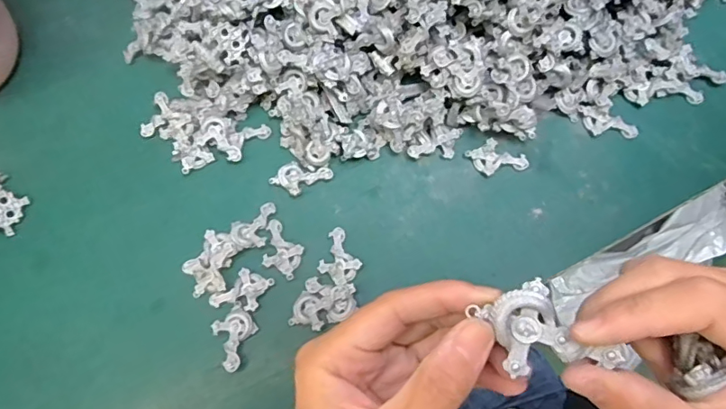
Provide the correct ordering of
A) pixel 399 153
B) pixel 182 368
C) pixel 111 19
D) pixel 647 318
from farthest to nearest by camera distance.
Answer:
pixel 111 19
pixel 399 153
pixel 182 368
pixel 647 318

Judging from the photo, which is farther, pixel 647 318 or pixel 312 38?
pixel 312 38

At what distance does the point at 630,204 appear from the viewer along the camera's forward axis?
43.2 cm

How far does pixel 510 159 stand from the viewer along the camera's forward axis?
0.444 metres

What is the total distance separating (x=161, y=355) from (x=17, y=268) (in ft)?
0.494

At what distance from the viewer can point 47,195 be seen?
1.494 feet

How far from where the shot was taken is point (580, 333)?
0.170 metres

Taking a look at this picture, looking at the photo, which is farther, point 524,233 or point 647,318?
point 524,233

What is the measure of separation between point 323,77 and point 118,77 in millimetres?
206

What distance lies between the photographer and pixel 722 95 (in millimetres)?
454

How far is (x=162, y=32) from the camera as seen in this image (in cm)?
46.4

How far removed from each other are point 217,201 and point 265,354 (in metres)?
0.134

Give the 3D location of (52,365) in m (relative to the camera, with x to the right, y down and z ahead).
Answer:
(-0.244, 0.127, 0.414)

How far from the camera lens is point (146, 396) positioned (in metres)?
0.403

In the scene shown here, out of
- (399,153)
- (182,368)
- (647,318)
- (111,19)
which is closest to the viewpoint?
(647,318)

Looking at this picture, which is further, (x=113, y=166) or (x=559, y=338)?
(x=113, y=166)

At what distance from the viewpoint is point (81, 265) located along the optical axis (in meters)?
0.441

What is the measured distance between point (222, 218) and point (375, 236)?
0.130 m

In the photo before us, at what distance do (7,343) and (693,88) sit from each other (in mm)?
609

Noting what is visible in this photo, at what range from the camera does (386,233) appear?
0.431 meters

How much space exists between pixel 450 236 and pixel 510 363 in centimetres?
25.0

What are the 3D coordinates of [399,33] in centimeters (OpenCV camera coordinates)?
(2.9, -13.8, 42.3)

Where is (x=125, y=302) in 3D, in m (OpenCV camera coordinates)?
(-0.194, 0.080, 0.429)
